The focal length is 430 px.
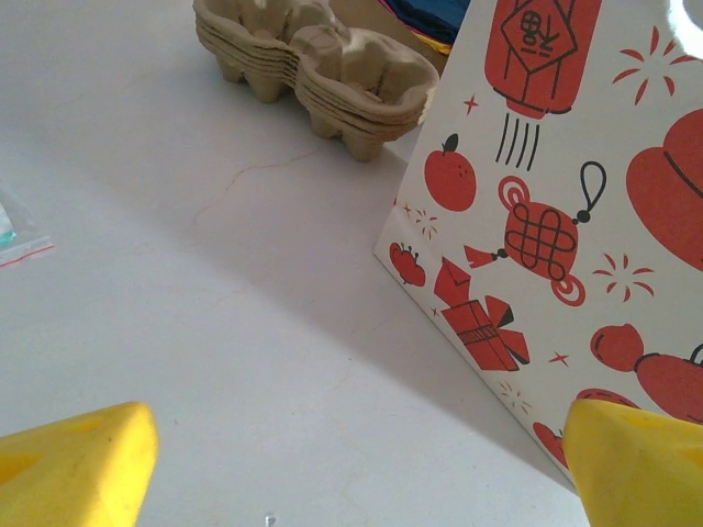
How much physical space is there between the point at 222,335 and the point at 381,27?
0.367 metres

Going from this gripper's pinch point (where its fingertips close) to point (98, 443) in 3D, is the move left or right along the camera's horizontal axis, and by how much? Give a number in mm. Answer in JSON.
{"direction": "left", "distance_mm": 46}

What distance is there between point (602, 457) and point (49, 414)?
253 millimetres

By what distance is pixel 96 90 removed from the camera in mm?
366

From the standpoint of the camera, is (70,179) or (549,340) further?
(70,179)

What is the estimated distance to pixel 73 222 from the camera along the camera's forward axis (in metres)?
0.289

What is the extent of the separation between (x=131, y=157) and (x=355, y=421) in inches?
10.15

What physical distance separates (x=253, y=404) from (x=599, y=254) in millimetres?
193

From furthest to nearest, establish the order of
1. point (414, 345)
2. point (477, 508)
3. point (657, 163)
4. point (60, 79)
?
point (60, 79) > point (414, 345) > point (477, 508) > point (657, 163)

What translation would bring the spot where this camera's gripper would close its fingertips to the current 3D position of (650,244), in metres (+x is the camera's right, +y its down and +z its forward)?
(0.108, -0.042, 0.064)

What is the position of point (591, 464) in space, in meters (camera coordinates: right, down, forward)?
(0.047, 0.040, 0.084)

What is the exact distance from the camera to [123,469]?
8.3 centimetres

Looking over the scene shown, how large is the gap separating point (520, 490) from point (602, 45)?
23.4 cm

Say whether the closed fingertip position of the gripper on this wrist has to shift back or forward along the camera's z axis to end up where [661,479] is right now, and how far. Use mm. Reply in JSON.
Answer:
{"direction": "back", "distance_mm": 28}

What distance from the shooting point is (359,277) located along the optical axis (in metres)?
0.313

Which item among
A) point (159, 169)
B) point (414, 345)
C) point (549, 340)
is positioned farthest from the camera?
point (159, 169)

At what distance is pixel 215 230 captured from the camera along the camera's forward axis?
31.0 cm

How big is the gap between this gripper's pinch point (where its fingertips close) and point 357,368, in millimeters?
182

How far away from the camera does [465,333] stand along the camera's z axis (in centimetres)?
27.0

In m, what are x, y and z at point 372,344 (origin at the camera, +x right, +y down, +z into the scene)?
(0.014, 0.054, 0.285)

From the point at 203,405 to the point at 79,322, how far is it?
90mm

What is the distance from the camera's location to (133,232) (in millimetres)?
295

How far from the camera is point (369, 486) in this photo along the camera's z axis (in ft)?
0.774

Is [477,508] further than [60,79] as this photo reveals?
No

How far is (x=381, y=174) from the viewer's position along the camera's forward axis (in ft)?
1.247

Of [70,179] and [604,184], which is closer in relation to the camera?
[604,184]

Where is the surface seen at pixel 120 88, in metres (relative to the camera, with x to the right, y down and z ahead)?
(-0.202, -0.152, 0.374)
